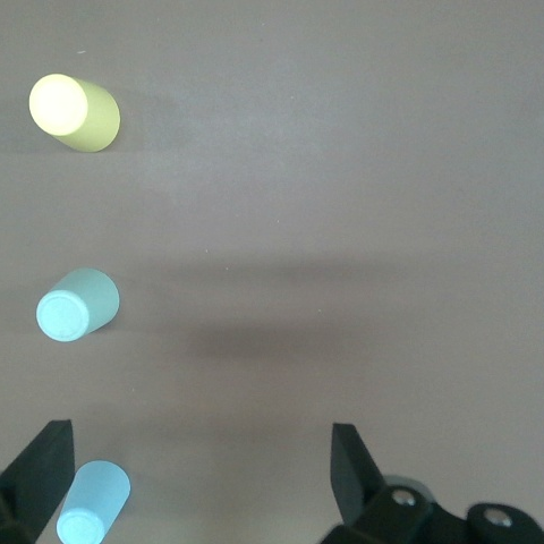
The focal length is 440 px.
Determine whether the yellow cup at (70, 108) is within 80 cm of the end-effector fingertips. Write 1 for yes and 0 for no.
1
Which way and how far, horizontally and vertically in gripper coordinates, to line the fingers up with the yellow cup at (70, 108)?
Left by 0.144 m / up by 0.187 m
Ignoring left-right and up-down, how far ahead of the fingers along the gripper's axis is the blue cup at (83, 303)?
About 0.295 m
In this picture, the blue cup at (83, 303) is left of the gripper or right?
Left
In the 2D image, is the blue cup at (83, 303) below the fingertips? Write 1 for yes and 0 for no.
0
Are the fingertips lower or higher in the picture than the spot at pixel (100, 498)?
Higher
